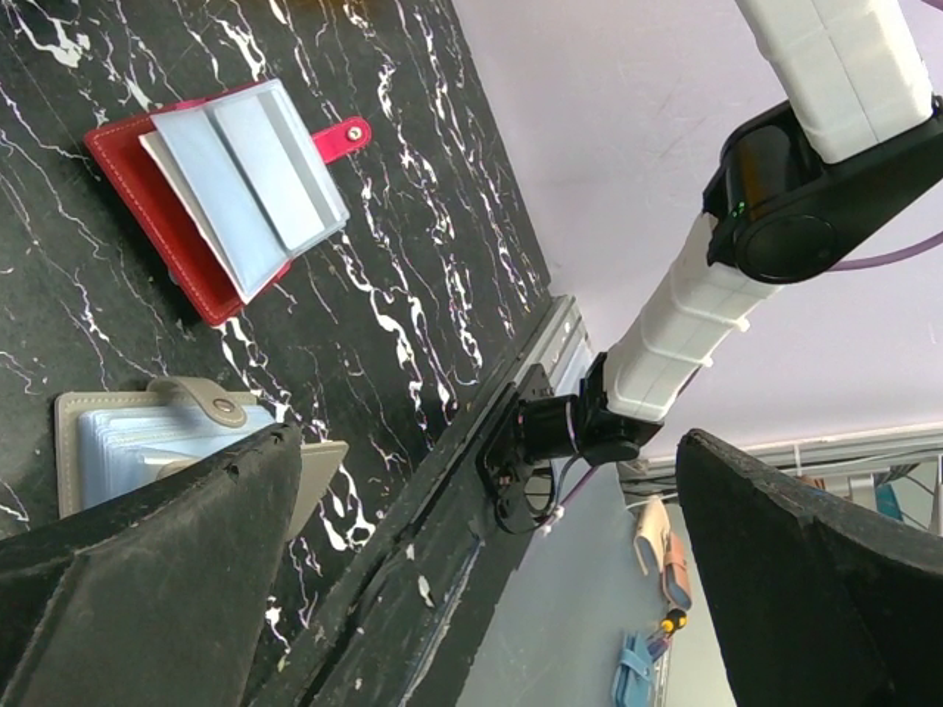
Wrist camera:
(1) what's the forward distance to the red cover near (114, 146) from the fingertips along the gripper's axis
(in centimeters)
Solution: 17.9 centimeters
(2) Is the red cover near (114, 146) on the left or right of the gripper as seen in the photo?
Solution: left
